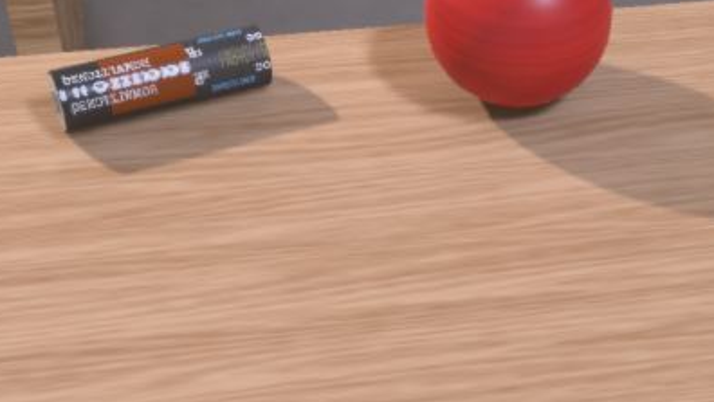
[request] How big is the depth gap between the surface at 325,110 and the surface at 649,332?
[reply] 0.085 m
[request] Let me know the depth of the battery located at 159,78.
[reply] 0.487 m
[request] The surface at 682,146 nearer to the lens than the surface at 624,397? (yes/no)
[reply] no
